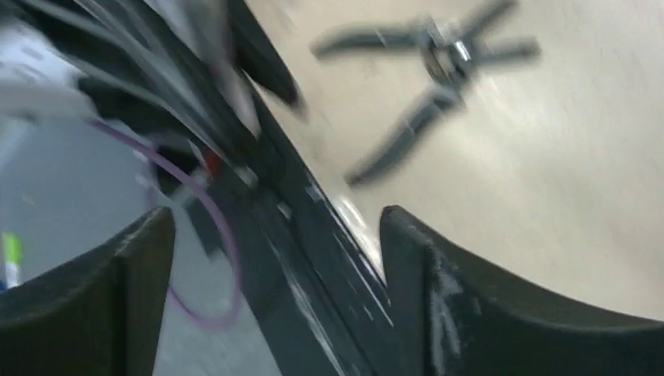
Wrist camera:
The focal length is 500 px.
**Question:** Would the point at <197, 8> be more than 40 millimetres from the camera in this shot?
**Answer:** yes

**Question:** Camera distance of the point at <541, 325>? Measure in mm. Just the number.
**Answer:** 65

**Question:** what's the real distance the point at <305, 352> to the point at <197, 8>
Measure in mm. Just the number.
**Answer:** 333

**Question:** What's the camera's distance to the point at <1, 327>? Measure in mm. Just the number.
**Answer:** 56

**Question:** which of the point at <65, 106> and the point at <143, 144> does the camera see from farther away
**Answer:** point at <143, 144>

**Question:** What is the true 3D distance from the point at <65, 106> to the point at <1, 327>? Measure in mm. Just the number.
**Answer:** 352

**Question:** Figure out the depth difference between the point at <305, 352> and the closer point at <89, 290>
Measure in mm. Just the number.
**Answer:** 304

